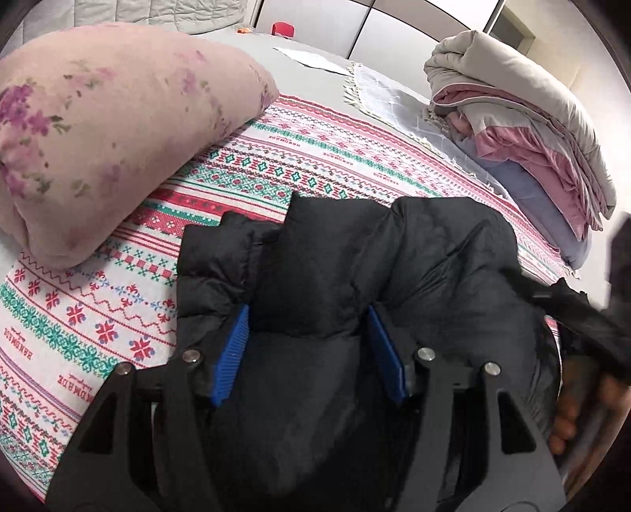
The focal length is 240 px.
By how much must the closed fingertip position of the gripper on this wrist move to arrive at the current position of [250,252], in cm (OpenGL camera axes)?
(-3.1, 3.4, -0.4)

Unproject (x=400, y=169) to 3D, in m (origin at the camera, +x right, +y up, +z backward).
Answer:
(0.140, 0.120, -0.328)

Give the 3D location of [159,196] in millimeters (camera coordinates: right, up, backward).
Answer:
(-124, 46, -176)

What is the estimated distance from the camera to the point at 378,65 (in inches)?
50.63

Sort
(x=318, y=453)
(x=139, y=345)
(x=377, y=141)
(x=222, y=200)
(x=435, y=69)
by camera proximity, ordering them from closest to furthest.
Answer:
1. (x=318, y=453)
2. (x=139, y=345)
3. (x=222, y=200)
4. (x=377, y=141)
5. (x=435, y=69)

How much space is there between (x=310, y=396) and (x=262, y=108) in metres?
0.30

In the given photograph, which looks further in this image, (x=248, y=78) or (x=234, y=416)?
(x=248, y=78)

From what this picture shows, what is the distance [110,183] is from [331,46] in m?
1.84

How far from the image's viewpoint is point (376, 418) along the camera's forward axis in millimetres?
88

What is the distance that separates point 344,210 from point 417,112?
0.72 metres

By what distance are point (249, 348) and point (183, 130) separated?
14.7 cm

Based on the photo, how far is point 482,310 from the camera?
0.11 m

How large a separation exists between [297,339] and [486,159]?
62.0 cm

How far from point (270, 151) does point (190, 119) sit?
0.12 metres

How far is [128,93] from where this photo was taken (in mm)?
86

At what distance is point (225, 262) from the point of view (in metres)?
0.13

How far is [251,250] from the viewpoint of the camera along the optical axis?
13.5 cm

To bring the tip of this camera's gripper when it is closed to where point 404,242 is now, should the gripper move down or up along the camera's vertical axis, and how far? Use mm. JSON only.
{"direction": "up", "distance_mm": 39}

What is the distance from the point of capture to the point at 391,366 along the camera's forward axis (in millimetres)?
77

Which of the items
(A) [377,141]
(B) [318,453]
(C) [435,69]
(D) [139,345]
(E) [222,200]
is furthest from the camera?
(C) [435,69]

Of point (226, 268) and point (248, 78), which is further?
point (248, 78)

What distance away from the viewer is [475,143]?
43.6cm

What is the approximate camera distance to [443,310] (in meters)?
0.12

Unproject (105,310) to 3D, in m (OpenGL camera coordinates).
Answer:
(-0.130, -0.039, -0.114)

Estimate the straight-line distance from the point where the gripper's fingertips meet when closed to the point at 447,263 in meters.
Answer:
0.09

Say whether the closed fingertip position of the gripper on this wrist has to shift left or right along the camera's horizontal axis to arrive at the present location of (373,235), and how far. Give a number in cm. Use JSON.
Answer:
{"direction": "right", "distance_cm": 3.7}

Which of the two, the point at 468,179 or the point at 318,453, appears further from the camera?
the point at 468,179
